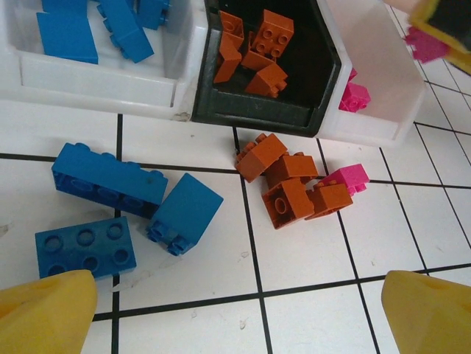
(1) what's the camera-frame offset from the white container at <157, 86> to the long blue brick at <179, 224> (left/right, up/down, forward/back)?
(a) right 2 centimeters, then up 9 centimeters, then back 2 centimeters
(b) right 2 centimeters, then down 9 centimeters, then back 2 centimeters
Solution: b
(2) which way does the long blue brick at <179, 224> move in the image to get to the black container at <311, 63>, up or down?
(a) down
(b) up
Solution: b
(3) Is the gripper's fingertip position past the black container at <311, 63> after moving 30 centimeters forward?
(a) Yes
(b) No
Solution: a
(4) Against the long blue brick at <179, 224>, is the black container at <311, 63> positioned right or left in this shot?
(a) right
(b) left
Solution: a
